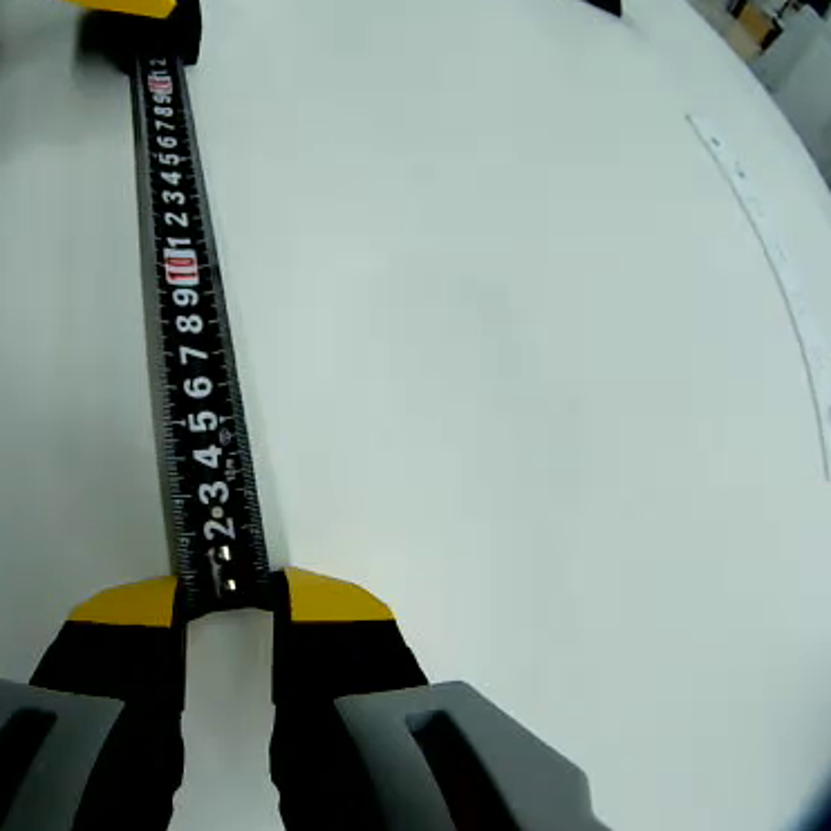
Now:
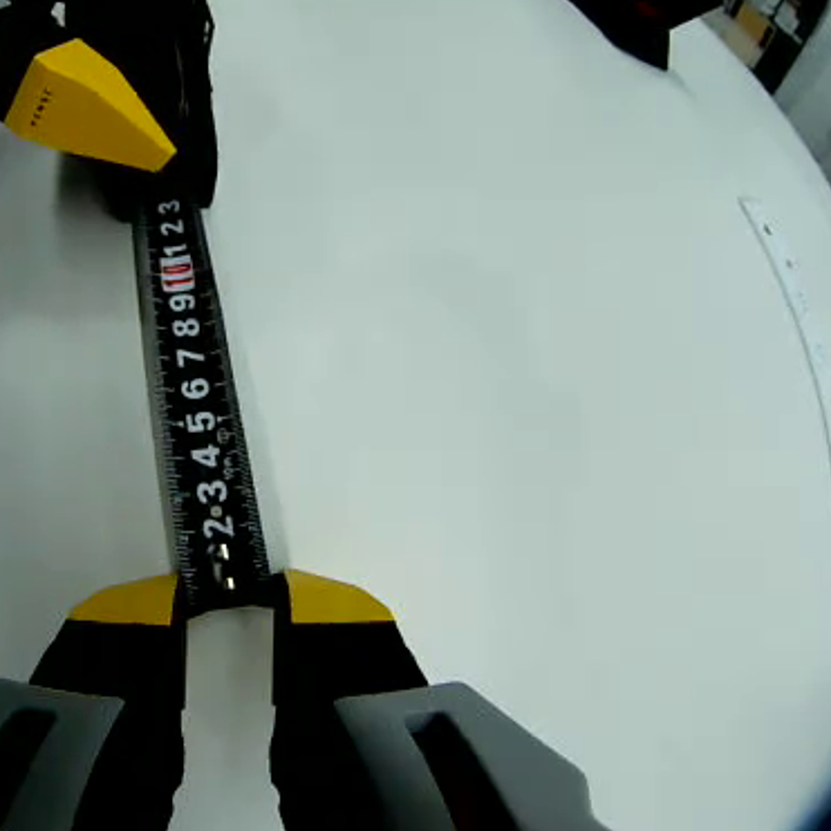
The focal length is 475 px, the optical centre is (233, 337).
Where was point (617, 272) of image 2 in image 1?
[542, 133]
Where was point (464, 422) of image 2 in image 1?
[398, 209]
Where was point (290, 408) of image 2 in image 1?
[249, 192]
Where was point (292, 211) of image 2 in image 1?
[258, 75]
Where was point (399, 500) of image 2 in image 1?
[343, 260]
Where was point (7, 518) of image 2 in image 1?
[5, 284]
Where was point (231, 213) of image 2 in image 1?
[210, 77]
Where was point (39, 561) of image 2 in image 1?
[27, 315]
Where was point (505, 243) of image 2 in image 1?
[435, 102]
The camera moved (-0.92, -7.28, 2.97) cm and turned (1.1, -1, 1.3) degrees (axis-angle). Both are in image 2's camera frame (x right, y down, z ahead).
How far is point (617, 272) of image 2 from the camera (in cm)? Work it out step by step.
Same point in image 1: (542, 133)
Lens distortion: too large to triangulate
Depth by eye: about 15.2 cm
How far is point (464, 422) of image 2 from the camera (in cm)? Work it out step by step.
Same point in image 1: (398, 209)
Lens distortion: too large to triangulate
Depth by eye: about 13.6 cm
